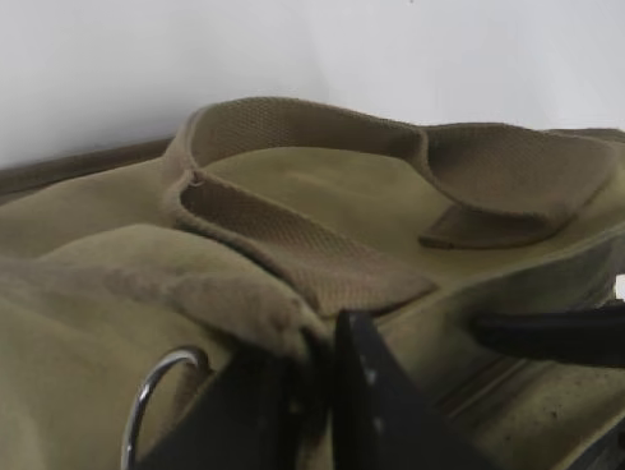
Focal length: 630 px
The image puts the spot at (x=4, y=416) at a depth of 25.7 centimetres.
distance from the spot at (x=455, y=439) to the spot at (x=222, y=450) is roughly 2.8 centimetres
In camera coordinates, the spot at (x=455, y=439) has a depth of 7.9 centimetres.
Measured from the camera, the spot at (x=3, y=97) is 28.1 centimetres away.
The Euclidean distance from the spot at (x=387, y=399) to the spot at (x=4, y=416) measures 22.1 centimetres.
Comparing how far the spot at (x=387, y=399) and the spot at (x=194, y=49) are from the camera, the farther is the spot at (x=194, y=49).
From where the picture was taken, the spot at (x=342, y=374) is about 9.9 centimetres away.
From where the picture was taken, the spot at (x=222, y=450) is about 7.5 centimetres away.
